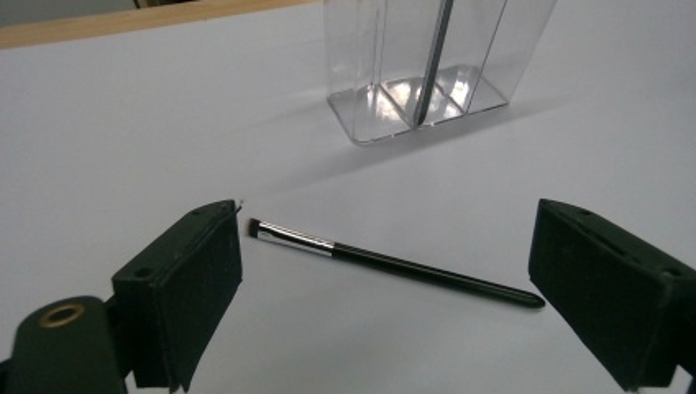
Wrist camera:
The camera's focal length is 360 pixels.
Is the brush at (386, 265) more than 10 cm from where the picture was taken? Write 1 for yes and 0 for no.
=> 1
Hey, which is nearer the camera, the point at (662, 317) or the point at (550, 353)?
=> The point at (662, 317).
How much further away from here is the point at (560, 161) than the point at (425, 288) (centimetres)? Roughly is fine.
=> Roughly 6 cm.
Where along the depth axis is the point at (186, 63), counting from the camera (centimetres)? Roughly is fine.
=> Roughly 29 cm.
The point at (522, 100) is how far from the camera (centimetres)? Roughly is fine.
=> Roughly 27 cm.
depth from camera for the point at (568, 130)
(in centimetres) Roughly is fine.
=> Roughly 25 cm.
